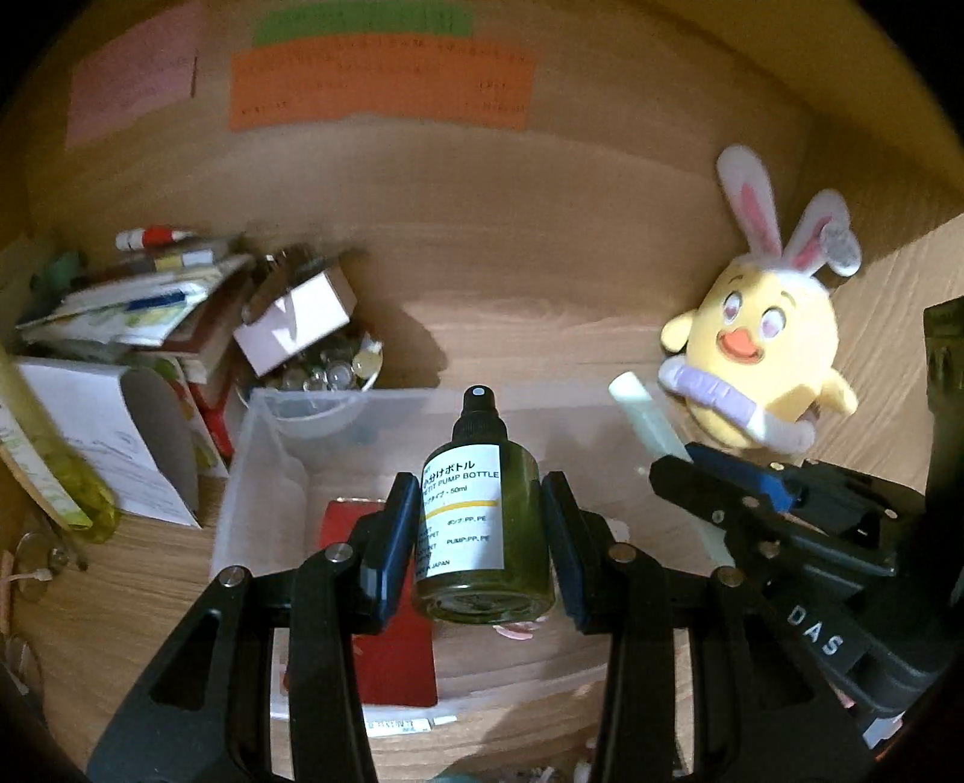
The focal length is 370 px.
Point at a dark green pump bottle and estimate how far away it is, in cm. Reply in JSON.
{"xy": [483, 550], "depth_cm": 8.6}
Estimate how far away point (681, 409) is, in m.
0.339
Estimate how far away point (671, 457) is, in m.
0.133
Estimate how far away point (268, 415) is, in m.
0.184
